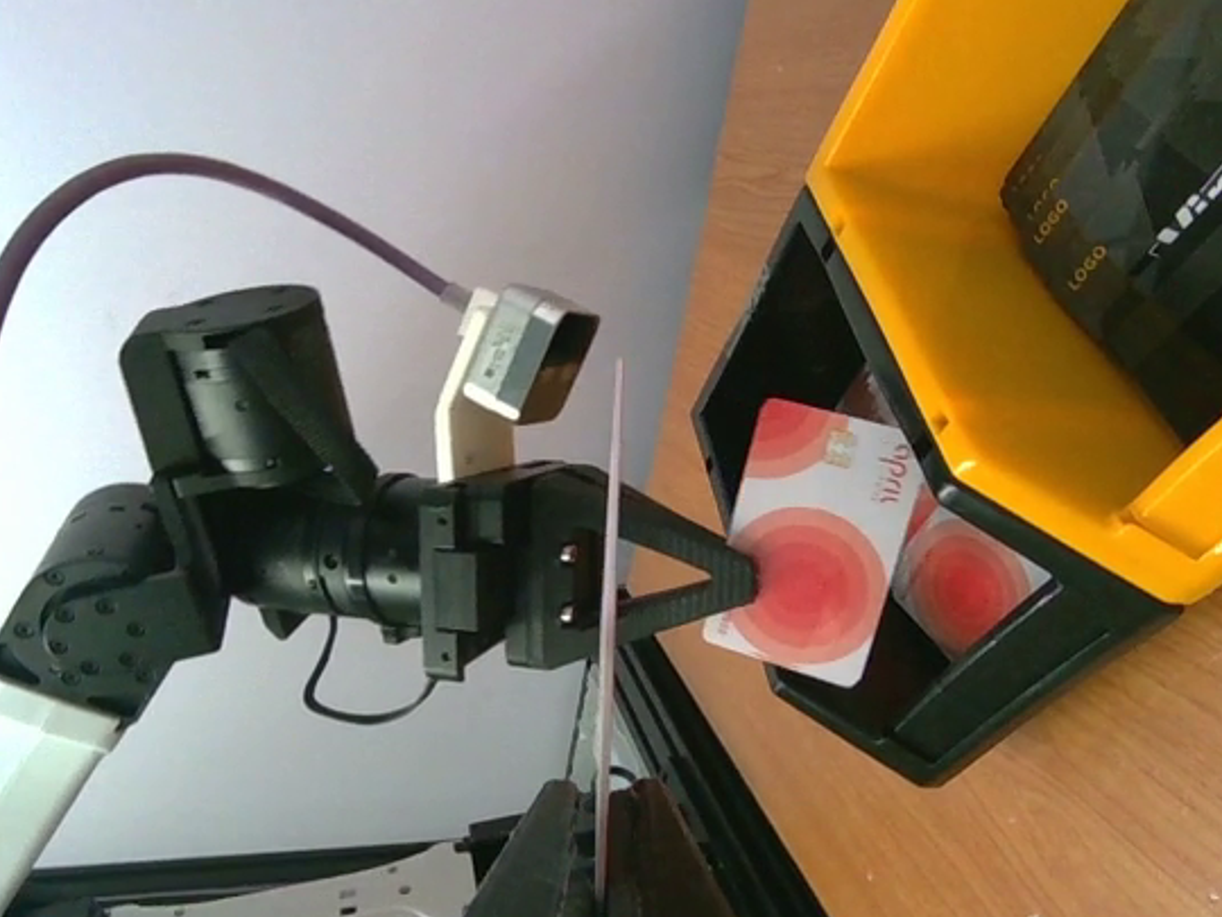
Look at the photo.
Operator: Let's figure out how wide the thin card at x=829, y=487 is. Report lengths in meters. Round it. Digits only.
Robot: 0.05
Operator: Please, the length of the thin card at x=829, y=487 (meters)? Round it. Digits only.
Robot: 0.09
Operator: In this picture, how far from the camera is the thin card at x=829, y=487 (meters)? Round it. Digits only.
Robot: 0.29
